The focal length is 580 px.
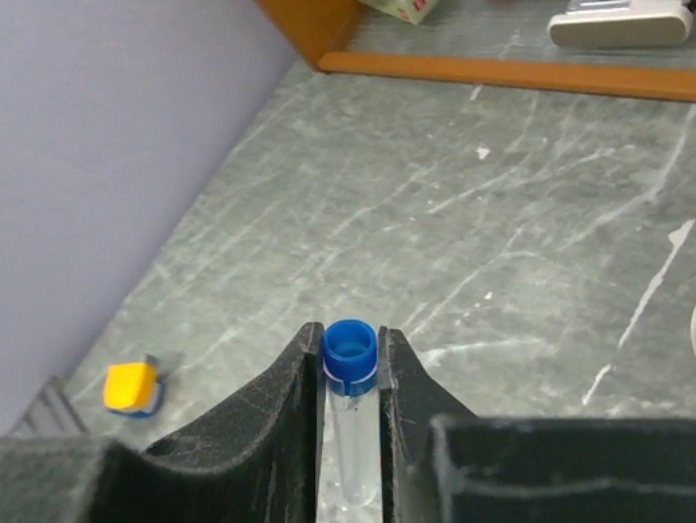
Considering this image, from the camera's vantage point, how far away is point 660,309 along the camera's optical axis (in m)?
0.359

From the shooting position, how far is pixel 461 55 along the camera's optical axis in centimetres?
56.1

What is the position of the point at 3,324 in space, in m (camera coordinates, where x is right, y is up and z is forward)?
(-0.367, -0.067, 0.633)

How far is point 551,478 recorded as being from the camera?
3.2 cm

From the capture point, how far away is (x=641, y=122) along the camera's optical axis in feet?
1.396

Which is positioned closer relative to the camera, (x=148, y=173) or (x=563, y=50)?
(x=563, y=50)

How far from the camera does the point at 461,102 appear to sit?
0.536m

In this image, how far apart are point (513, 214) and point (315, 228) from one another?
0.654ft

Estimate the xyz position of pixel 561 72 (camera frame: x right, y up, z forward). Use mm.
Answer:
(173, 152, 461)

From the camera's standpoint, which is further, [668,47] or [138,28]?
[138,28]

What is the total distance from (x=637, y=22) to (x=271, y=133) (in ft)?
1.316

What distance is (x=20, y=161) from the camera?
1.923 feet

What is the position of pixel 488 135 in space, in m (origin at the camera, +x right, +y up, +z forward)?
(0.123, 0.109, 0.500)

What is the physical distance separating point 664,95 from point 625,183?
73mm

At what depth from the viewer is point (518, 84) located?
0.494 meters

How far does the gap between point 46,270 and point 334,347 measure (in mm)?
598

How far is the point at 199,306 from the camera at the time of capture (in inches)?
24.05

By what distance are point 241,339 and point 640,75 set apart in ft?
1.338

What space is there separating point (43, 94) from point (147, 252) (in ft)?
0.672

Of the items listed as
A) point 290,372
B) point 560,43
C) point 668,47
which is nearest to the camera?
point 290,372

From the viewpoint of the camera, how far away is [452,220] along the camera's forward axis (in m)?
0.483

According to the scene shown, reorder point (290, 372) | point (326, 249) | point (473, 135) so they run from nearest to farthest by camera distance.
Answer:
point (290, 372) → point (473, 135) → point (326, 249)

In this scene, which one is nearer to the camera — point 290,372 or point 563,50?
point 290,372
